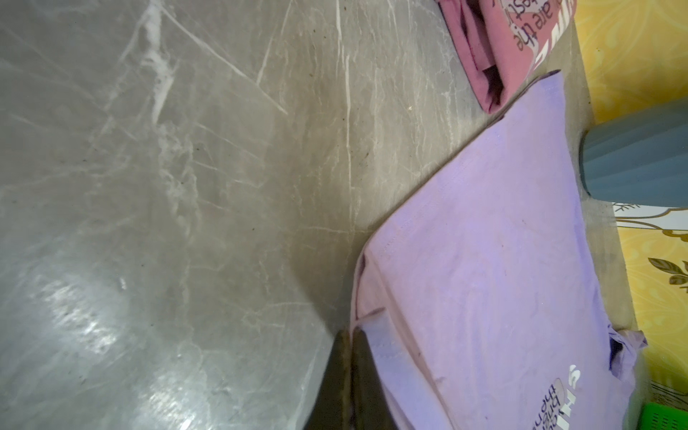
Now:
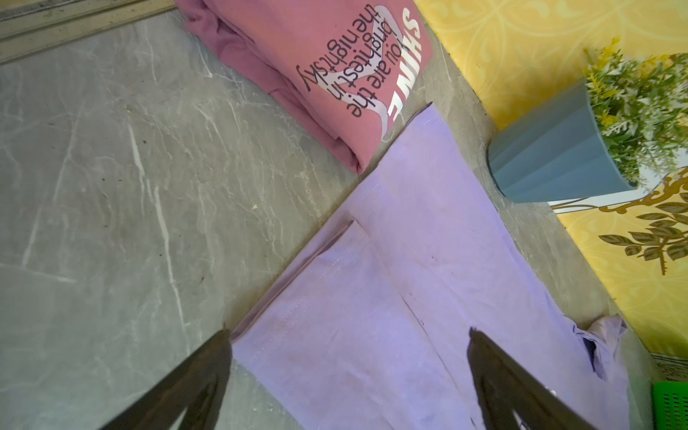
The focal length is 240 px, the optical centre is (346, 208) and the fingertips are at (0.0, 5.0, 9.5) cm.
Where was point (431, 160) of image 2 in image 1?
[542, 127]
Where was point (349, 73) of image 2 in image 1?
[518, 4]
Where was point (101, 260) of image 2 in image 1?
[305, 104]
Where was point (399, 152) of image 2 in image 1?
[519, 110]
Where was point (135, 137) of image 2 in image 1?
[339, 0]
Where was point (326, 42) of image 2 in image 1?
out of view
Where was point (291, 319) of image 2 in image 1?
[423, 212]
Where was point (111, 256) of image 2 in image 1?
[312, 104]
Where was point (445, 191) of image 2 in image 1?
[544, 163]
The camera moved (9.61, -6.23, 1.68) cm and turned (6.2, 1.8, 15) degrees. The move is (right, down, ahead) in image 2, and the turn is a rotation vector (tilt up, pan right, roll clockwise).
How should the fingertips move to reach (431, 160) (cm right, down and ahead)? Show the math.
Match in image 1: (542, 127)
Lens distortion: small
With the camera's turn undone = (542, 127) rotated by (-6.2, -1.8, -15) degrees = (500, 113)
Shift in x = 500 − 431 = 69 px
Pixels from centre = 500 − 346 = 154 px
Depth = (focal length × move right − pixels from centre × move ahead) / shift = (240 × 9.61 − 154 × 1.68) / 69 = (2306.4 − 258.72) / 69 = 2047.68 / 69 = 29.7 cm
Right of the camera ≈ 10.5 cm
Down from the camera ≈ -5.6 cm
From the fingertips = (right, down, depth) − fingertips = (10.5, -5.6, 29.7) − (0.0, 5.0, 9.5) = (10.5, -10.6, 20.2) cm
Between the fingers? no
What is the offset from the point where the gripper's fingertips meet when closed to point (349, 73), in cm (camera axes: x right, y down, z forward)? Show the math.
Match in image 1: (518, 4)
Lens distortion: small
With the camera's turn undone = (518, 4) rotated by (-6.2, -1.8, -15) degrees = (444, 16)
Shift in x = 444 − 349 = 95 px
Pixels from centre = 444 − 346 = 98 px
Depth = (focal length × move right − pixels from centre × move ahead) / shift = (240 × 9.61 − 98 × 1.68) / 95 = (2306.4 − 164.64) / 95 = 2141.76 / 95 = 22.5 cm
Right of the camera ≈ 0.3 cm
Down from the camera ≈ -11.8 cm
From the fingertips = (right, down, depth) − fingertips = (0.3, -11.8, 22.5) − (0.0, 5.0, 9.5) = (0.3, -16.8, 13.0) cm
Between the fingers? no
